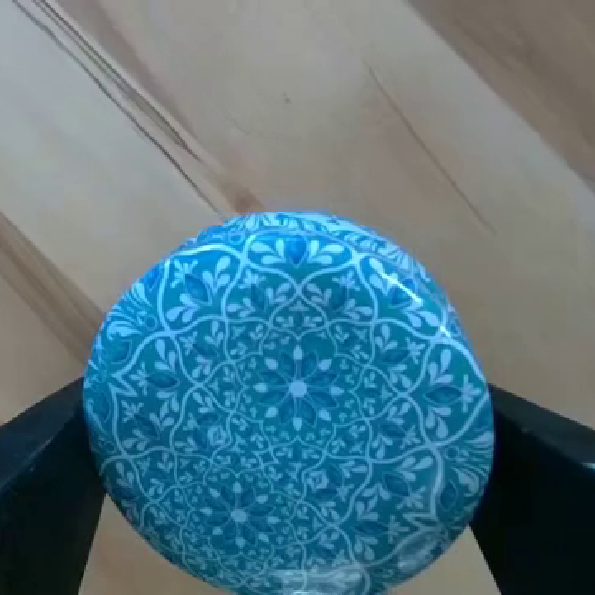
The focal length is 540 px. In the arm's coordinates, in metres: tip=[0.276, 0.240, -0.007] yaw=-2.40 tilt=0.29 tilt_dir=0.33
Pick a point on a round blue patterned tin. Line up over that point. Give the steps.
Round blue patterned tin: at (293, 397)
Spot straight below the gripper: (284, 387)
Gap right in the image ≈ 0.007 m
Gap up in the image ≈ 0.013 m
Image right, in the arm's axes = (cos(yaw), sin(yaw)) = (cos(-2.40), sin(-2.40)) = (-0.737, -0.675)
Image up, in the arm's axes = (-sin(yaw), cos(yaw)) = (0.675, -0.737)
Move = gap right × image right + gap up × image up = 0.007 × (-0.737, -0.675) + 0.013 × (0.675, -0.737) = (0.004, -0.014) m
Target = tip + move = (0.276, 0.240) + (0.004, -0.014) = (0.280, 0.226) m
Distance to move = √(0.004² + (-0.014)²) = 0.015 m
Lined up to begin with (within 0.02 m)? 0.015 < 0.02, so yes
